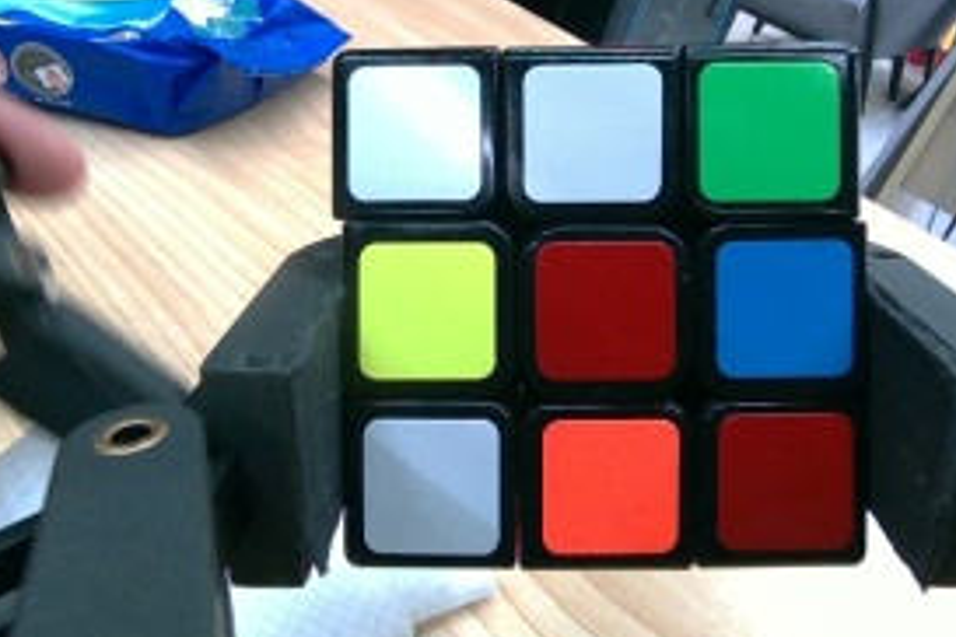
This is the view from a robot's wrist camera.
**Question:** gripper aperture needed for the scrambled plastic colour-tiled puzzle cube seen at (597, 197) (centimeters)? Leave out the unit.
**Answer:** 5.6

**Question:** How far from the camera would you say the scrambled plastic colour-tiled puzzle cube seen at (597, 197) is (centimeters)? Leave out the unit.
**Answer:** 8.3

